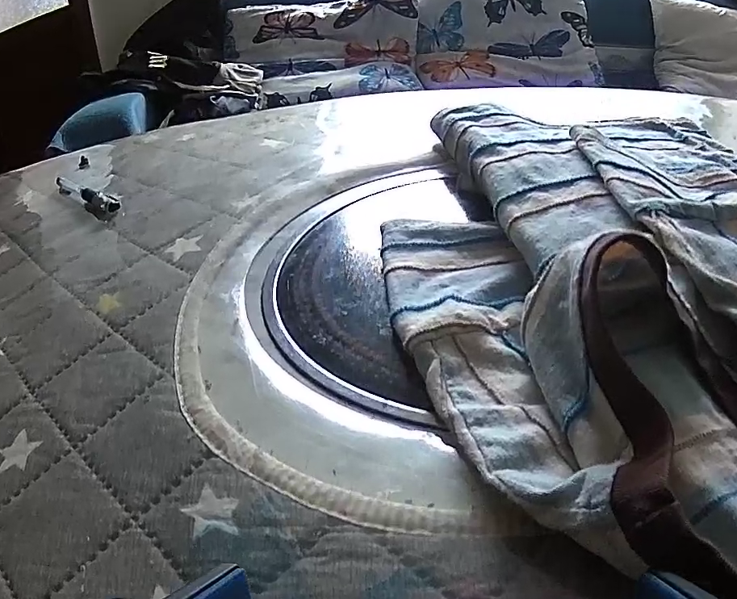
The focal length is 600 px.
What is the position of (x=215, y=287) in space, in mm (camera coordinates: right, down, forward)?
(-81, -8, 309)

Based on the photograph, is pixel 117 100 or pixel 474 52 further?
pixel 474 52

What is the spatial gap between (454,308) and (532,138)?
170mm

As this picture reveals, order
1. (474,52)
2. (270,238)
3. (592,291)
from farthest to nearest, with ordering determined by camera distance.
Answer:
(474,52) > (270,238) > (592,291)

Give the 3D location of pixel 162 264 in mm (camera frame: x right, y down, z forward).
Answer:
(-120, -24, 336)

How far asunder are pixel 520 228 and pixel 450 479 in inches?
5.54

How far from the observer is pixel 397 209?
35.8 centimetres

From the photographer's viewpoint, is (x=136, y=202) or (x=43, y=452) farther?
(x=136, y=202)

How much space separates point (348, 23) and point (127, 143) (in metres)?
1.39

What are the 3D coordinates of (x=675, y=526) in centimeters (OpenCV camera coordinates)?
(7.9, 5.7, 13.2)

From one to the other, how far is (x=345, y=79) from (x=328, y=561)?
169.5 cm

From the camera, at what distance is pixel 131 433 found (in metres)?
0.22

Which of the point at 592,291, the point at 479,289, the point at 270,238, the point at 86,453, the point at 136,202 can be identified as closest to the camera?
the point at 592,291

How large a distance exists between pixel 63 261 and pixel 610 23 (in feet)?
6.60

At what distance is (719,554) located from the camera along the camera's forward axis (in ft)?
0.45

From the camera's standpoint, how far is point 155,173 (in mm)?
477

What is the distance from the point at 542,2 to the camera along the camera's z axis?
172.4 centimetres

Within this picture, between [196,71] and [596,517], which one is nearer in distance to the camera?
[596,517]

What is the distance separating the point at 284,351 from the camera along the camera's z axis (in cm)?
25.8

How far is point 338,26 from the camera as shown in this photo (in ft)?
5.76

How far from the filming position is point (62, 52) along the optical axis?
6.620 feet

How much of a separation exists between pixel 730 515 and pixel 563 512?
0.171ft

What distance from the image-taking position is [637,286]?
0.21 m
